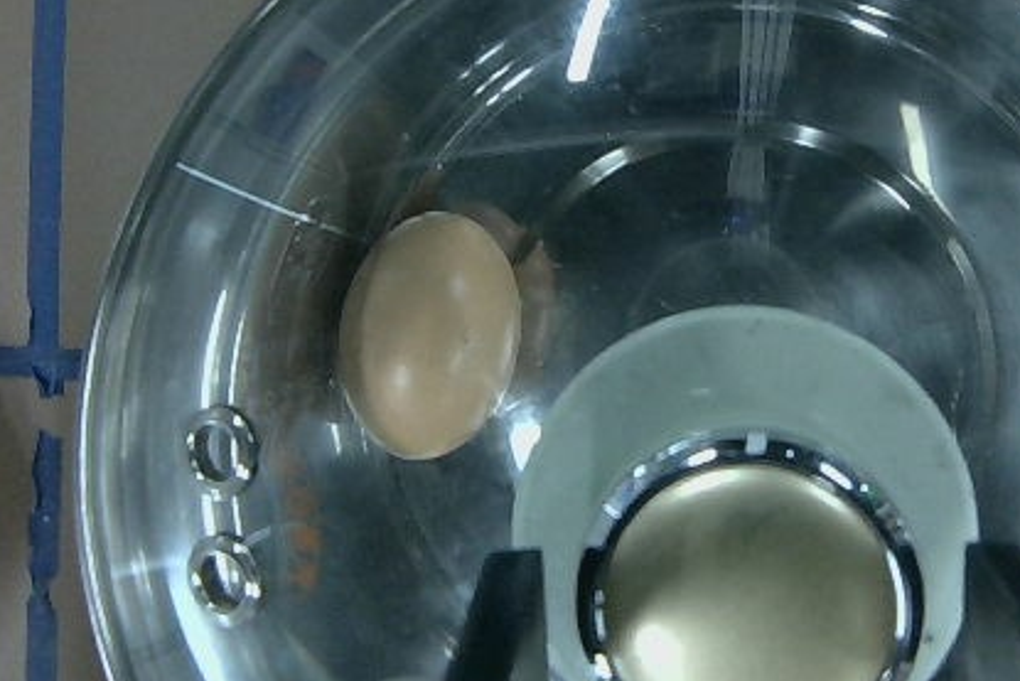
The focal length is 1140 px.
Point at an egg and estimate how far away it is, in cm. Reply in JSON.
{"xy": [428, 325], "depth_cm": 26.1}
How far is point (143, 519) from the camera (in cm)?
20.9
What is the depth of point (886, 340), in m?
0.283
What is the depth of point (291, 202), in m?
0.223
